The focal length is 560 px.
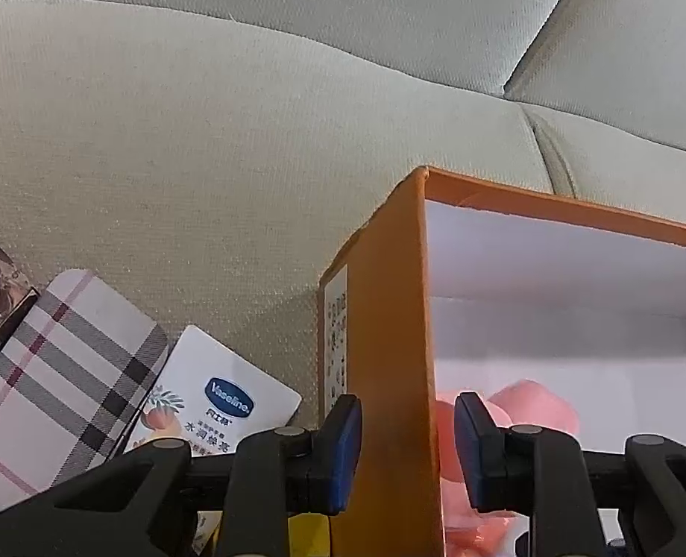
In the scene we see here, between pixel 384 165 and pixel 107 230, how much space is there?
0.514 feet

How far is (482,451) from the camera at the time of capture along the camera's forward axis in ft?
0.331

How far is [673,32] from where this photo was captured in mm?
380

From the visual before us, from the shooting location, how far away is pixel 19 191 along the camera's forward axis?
23.0 centimetres

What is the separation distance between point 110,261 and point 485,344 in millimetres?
190

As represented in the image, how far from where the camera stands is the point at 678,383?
323 millimetres

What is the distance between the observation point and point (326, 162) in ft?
0.978

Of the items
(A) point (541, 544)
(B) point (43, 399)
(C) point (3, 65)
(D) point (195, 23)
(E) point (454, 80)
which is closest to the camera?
(A) point (541, 544)

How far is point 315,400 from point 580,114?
360mm

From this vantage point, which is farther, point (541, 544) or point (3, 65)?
point (3, 65)

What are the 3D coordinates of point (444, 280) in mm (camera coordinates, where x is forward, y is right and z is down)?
(254, 47, 1)

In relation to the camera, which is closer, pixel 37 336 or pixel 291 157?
pixel 37 336

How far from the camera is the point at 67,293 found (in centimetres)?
19.9

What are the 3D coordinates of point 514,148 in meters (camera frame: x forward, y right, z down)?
(0.364, 0.118, -0.091)

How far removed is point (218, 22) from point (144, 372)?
23.5 cm

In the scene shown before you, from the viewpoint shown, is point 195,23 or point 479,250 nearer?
point 479,250

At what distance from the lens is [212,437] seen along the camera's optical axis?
8.10 inches

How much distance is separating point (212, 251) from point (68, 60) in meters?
0.146

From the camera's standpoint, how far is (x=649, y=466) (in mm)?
77

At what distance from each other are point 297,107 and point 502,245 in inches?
6.23

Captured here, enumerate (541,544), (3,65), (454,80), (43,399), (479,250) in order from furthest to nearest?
(454,80) → (3,65) → (479,250) → (43,399) → (541,544)

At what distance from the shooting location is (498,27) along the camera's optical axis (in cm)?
37.0

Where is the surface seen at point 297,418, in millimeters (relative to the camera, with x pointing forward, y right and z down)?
(235, -21, 60)
